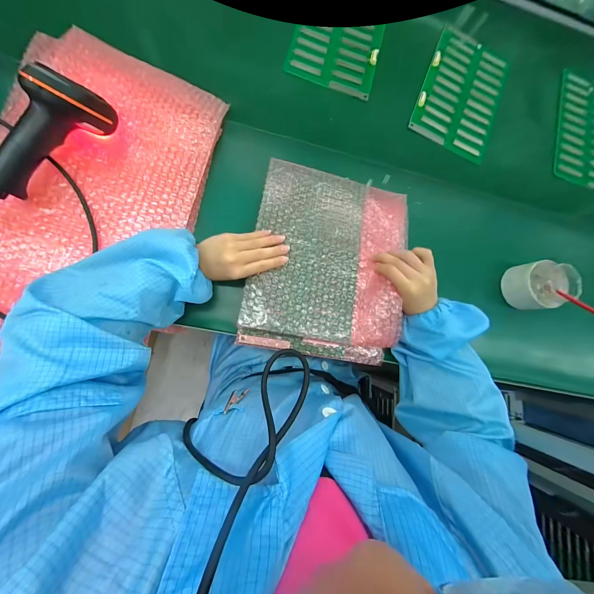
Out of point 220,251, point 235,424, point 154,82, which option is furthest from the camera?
point 154,82

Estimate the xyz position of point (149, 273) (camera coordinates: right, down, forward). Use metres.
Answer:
(-0.178, -0.029, 0.305)

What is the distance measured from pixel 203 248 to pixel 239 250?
50 millimetres

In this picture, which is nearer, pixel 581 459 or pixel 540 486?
pixel 540 486

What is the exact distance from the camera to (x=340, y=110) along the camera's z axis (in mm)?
488

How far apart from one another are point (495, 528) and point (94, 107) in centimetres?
64.8

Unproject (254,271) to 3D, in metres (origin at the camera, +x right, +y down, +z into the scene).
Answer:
(-0.060, -0.036, 0.359)

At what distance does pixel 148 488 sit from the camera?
0.622 feet

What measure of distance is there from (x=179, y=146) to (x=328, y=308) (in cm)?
33.7

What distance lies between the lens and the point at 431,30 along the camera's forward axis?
562 millimetres

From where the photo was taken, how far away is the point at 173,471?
20.6 centimetres

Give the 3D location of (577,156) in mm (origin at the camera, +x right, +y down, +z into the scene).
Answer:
(644, -322, 584)

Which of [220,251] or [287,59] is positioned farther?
[287,59]

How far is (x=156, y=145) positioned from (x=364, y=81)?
16.26 inches

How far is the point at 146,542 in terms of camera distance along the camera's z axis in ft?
0.525

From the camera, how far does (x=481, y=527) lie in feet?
0.693

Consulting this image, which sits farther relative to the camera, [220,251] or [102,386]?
[220,251]

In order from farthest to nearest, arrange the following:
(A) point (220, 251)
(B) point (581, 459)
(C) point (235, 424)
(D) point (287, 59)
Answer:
1. (B) point (581, 459)
2. (D) point (287, 59)
3. (A) point (220, 251)
4. (C) point (235, 424)

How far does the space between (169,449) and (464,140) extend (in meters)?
0.712

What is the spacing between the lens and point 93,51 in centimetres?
39.3

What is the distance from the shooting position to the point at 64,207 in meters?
0.352

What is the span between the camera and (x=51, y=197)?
0.350m

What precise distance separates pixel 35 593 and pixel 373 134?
0.650 meters
